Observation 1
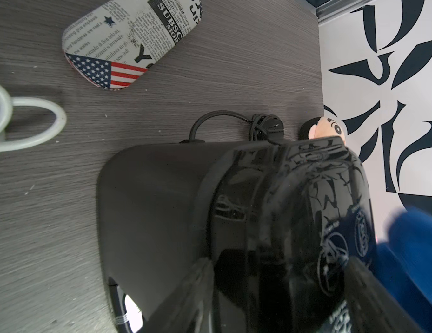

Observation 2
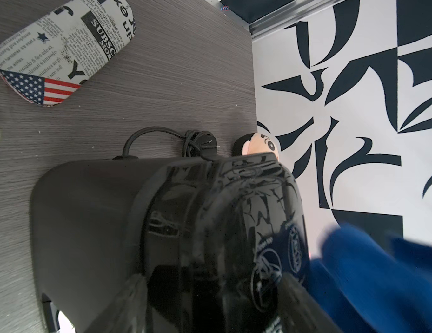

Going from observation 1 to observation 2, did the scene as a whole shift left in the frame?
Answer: yes
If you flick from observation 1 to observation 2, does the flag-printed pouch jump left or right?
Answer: left
